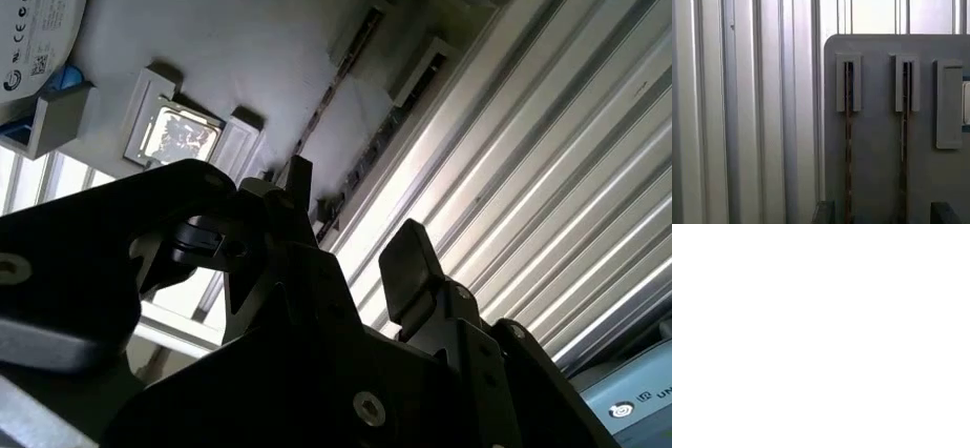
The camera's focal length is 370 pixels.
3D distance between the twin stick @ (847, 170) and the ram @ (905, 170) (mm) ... 38
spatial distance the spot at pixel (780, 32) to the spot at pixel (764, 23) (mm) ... 13
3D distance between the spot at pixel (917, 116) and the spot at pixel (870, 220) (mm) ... 77
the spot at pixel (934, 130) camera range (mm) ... 238
